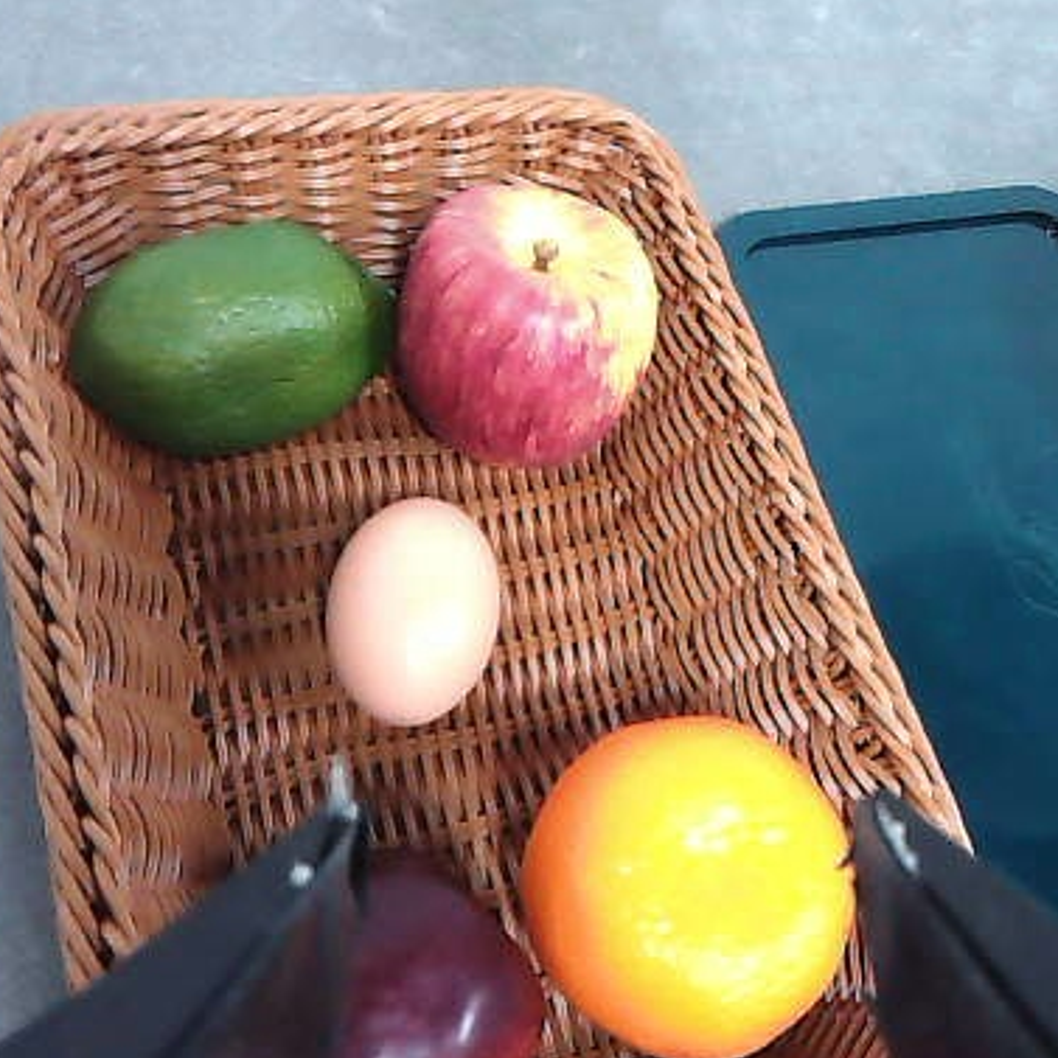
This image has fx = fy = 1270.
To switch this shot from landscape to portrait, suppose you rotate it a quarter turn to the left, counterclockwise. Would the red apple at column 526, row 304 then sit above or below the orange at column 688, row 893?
below
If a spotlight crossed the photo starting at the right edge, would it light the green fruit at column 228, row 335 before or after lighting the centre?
after
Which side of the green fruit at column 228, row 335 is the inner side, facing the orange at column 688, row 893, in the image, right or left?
right
